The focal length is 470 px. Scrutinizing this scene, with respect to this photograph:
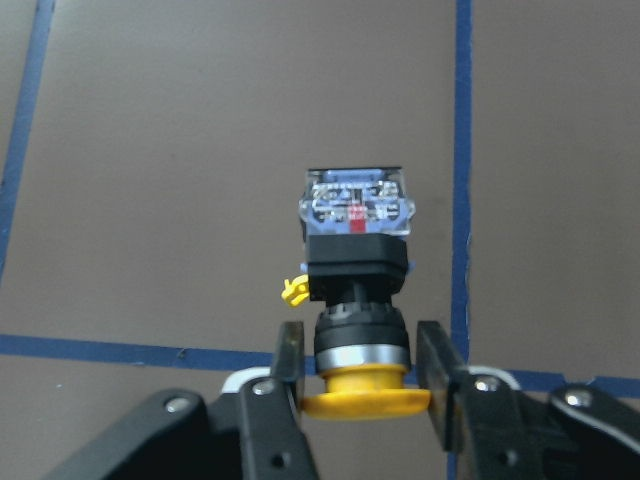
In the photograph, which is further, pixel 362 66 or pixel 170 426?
pixel 362 66

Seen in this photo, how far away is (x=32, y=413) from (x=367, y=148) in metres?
0.200

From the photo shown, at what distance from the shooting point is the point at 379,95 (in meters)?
0.260

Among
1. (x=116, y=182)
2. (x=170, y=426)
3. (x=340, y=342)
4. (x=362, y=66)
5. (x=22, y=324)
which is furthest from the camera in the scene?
(x=362, y=66)

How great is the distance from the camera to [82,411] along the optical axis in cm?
20.4

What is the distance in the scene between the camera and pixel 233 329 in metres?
0.217

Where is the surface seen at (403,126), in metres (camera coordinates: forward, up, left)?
(0.254, 0.061, -0.041)

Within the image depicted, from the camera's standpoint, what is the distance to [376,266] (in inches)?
5.58

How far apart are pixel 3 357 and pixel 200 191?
116 mm

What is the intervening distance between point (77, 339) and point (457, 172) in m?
0.203

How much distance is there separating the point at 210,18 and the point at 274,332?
18.7cm

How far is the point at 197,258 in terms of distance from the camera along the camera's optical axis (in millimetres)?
227

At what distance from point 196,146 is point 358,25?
0.393 feet

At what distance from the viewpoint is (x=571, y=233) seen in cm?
23.6

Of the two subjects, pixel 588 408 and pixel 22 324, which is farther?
pixel 22 324

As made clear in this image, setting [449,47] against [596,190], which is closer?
[596,190]

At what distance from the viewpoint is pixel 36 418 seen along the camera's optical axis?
0.203 metres

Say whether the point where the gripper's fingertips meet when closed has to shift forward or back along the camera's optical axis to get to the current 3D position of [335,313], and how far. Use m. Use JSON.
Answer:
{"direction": "back", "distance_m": 0.020}

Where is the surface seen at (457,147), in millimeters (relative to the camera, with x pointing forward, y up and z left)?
(251, 49, -69)

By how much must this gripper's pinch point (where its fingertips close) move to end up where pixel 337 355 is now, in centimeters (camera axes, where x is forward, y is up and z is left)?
(-2.6, 0.5, 0.9)

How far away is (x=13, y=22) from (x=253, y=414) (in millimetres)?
289

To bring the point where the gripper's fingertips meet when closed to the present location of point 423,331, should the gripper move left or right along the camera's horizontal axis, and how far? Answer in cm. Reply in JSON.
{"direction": "right", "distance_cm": 1.8}

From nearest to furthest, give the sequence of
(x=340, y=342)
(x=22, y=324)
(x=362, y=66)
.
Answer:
1. (x=340, y=342)
2. (x=22, y=324)
3. (x=362, y=66)

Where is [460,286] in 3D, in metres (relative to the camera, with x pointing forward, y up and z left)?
(0.227, -0.023, -0.064)

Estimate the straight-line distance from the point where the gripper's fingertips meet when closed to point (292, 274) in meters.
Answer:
0.076

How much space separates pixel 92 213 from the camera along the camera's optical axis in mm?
233

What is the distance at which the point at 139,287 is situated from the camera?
0.729 feet
